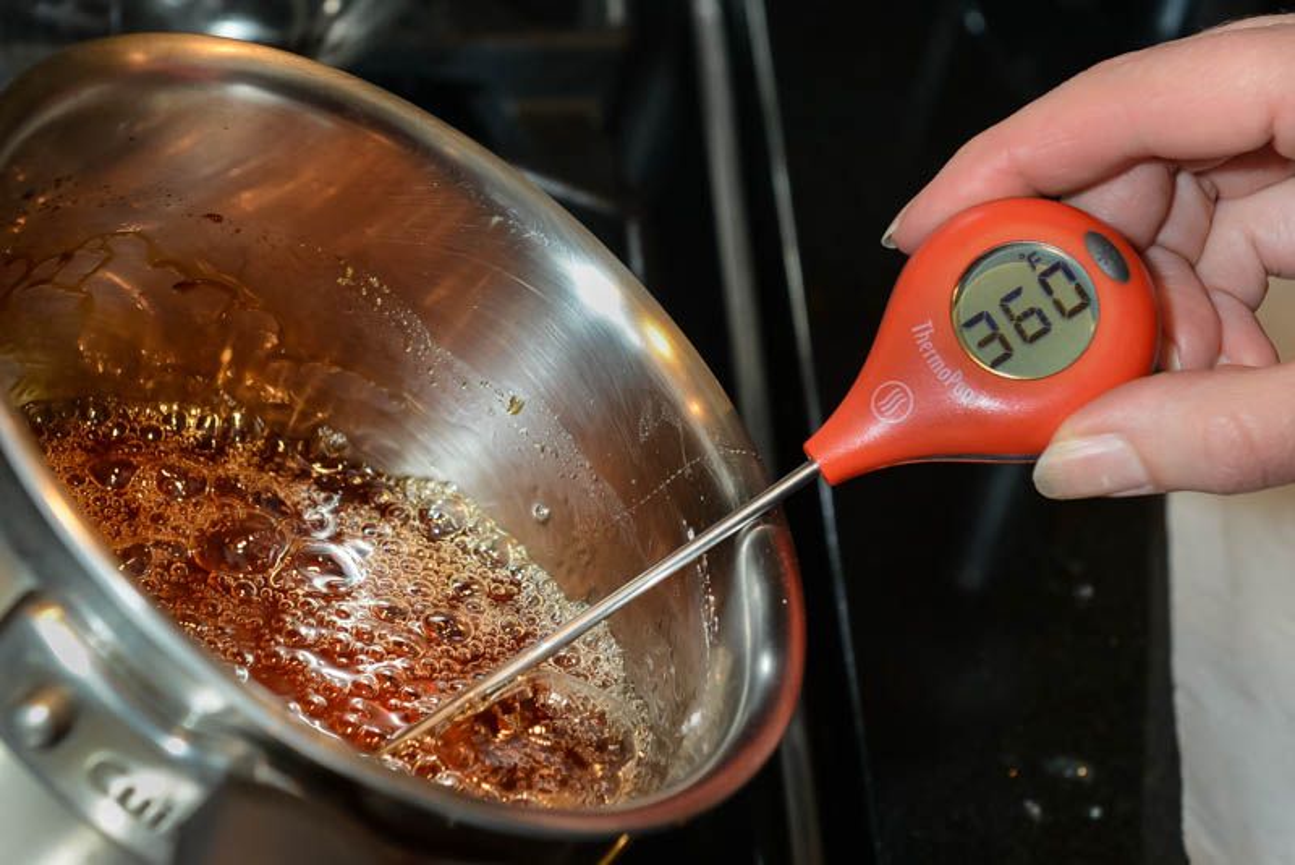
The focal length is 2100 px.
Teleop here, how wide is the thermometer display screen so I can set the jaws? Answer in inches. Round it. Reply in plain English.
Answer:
My estimate is 1 inch.
